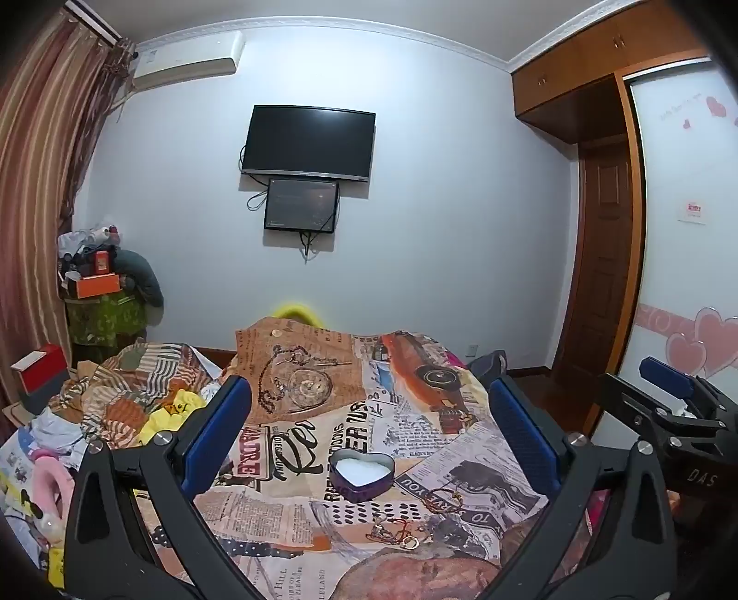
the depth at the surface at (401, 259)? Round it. I'd estimate 169 cm.
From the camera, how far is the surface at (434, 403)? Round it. About 78 cm from the camera.
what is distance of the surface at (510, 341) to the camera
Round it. That's 199 cm.
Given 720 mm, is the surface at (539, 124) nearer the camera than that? No
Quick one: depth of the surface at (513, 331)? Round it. Close to 198 cm.
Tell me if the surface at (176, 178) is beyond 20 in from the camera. Yes
